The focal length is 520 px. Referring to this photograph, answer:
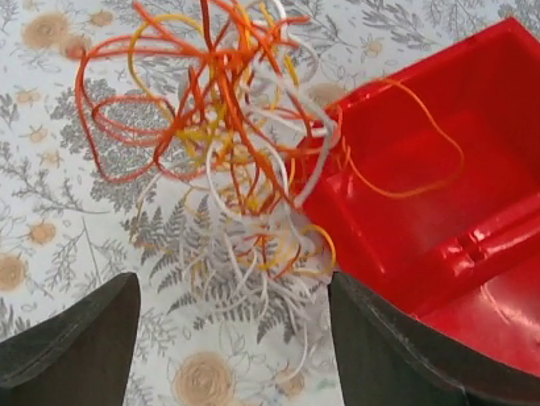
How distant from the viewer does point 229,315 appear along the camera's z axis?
357mm

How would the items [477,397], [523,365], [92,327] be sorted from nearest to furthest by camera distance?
[477,397] < [92,327] < [523,365]

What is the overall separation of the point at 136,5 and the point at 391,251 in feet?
0.993

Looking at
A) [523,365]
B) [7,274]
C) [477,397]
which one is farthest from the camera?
[7,274]

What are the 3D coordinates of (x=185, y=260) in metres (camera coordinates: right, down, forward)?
(-0.063, 0.042, 0.377)

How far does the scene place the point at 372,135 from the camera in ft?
1.225

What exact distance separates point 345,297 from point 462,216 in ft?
0.898

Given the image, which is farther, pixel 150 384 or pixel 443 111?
pixel 443 111

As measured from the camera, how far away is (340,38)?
45.7 cm

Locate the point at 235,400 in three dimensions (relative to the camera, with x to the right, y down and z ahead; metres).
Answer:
(-0.023, 0.129, 0.333)

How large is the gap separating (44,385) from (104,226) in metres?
0.331

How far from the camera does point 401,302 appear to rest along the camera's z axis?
0.306 meters

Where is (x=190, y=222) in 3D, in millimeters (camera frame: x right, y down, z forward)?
(-61, 15, 390)

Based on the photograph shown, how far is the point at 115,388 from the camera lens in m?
0.119

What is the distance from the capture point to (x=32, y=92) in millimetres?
456

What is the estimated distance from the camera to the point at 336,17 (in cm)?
46.8

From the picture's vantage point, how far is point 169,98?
44.4cm

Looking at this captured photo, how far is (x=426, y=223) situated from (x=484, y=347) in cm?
9.1

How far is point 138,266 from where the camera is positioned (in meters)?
0.377

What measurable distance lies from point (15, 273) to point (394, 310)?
348 millimetres

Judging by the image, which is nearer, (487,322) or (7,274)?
(487,322)

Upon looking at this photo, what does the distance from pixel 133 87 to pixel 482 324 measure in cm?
33.3

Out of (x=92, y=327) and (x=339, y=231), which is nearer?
(x=92, y=327)
